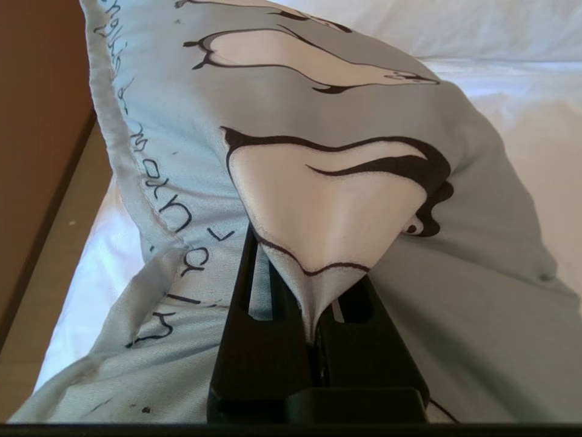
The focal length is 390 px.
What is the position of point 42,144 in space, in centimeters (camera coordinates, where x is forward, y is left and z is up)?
(150.9, 100.2, 29.8)

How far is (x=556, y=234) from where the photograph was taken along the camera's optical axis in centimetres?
48.1

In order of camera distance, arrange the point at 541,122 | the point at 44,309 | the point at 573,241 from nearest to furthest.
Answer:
the point at 573,241 → the point at 541,122 → the point at 44,309

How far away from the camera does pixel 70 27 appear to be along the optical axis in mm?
1752

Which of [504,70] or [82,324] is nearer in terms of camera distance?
[82,324]

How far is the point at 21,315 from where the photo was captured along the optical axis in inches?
50.51

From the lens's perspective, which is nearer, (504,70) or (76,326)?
(76,326)

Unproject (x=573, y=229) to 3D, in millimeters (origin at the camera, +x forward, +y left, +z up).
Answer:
(480, -334, -13)

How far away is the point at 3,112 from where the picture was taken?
134.3 cm

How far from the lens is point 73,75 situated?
1.740 m

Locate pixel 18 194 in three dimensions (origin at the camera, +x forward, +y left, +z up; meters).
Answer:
(1.364, 0.999, 0.088)

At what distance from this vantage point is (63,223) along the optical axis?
4.929 ft

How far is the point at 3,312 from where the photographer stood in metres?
1.247

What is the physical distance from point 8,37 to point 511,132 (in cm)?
171.0

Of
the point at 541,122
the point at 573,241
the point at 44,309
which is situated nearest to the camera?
the point at 573,241

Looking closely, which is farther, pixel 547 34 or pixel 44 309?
pixel 44 309

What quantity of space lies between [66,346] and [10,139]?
3.925ft

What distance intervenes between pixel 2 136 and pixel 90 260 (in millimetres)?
1077

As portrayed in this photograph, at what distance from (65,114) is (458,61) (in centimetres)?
162.0

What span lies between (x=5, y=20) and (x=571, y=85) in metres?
1.779

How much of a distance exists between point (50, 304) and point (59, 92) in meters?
0.934

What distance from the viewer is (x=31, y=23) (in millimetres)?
1522

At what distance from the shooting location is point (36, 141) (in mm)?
1476
